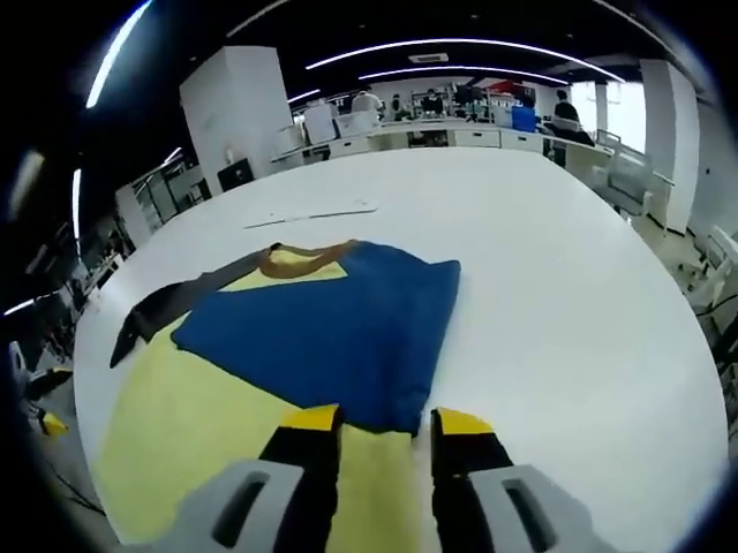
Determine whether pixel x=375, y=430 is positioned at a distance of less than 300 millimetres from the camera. yep
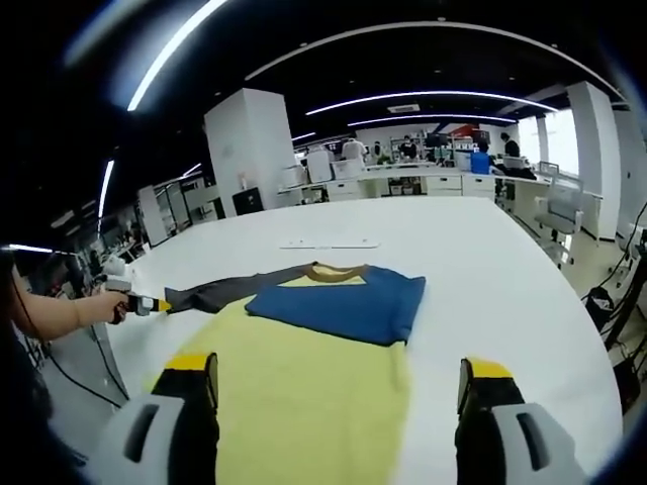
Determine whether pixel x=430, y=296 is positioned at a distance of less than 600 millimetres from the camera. yep
